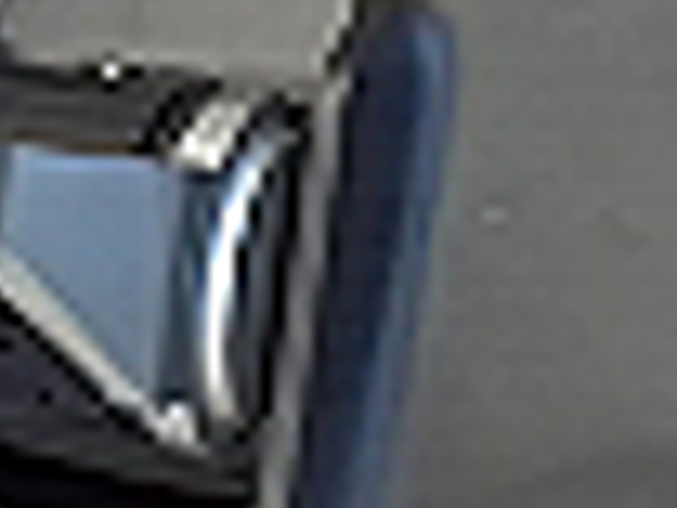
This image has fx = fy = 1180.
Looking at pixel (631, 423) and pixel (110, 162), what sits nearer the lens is pixel (110, 162).
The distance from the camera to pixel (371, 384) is 0.403 meters.
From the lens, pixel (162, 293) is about 0.346 meters away.
